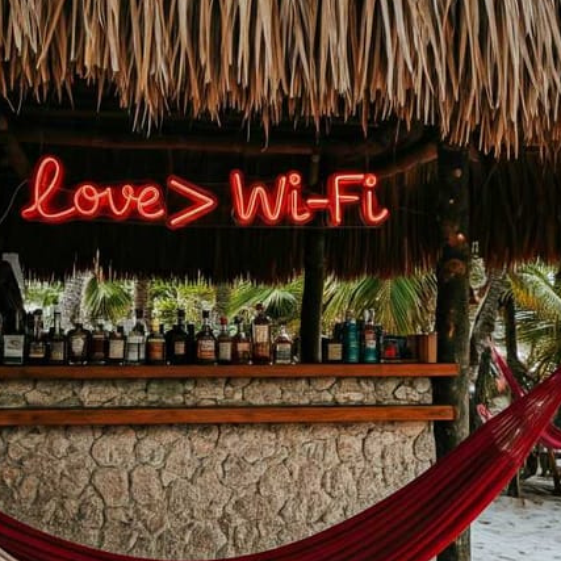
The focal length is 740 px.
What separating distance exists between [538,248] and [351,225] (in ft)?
3.89

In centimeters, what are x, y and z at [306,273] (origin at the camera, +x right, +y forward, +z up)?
(15, 414, 4)

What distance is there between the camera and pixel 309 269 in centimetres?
410

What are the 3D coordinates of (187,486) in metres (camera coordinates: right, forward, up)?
(-0.29, 2.30, -0.65)

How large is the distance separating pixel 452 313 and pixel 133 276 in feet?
8.96

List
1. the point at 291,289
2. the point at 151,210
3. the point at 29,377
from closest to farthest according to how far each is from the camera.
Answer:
the point at 29,377, the point at 151,210, the point at 291,289

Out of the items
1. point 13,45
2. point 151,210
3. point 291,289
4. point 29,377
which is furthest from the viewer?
point 291,289

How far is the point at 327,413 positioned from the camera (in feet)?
7.65

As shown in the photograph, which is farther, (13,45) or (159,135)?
(159,135)

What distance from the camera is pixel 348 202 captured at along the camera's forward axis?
9.17ft

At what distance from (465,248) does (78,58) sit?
1431 millimetres

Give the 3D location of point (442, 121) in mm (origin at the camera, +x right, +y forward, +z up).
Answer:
(412, 1880, 405)

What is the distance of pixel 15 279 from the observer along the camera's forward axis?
13.6ft

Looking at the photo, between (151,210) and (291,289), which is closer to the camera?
(151,210)

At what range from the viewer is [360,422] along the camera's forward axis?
239 centimetres

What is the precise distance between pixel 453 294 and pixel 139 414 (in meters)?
1.10

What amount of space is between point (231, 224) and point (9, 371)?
3.52ft

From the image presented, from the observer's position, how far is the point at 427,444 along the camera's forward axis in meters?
2.41

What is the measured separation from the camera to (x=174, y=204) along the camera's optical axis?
313 cm

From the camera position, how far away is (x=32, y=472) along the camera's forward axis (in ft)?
7.36

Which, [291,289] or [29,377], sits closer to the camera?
[29,377]

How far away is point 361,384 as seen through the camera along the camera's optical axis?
2.40 meters

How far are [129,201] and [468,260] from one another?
1217mm
